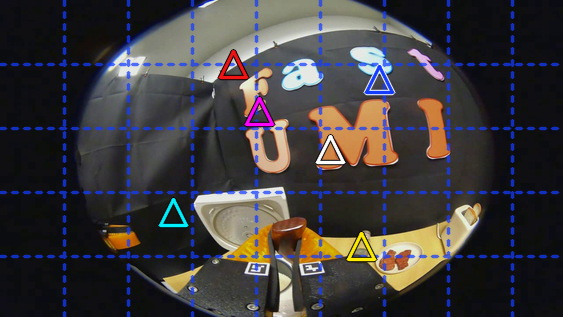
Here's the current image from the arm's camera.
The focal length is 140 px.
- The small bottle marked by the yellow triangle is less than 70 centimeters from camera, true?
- Yes.
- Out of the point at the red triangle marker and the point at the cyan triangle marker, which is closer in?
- The point at the cyan triangle marker.
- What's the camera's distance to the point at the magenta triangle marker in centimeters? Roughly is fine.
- 76 centimeters.
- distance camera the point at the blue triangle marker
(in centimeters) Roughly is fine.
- 41 centimeters.
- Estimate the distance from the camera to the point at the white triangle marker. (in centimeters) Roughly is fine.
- 59 centimeters.
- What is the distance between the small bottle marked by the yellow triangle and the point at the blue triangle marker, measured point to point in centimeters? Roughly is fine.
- 73 centimeters.
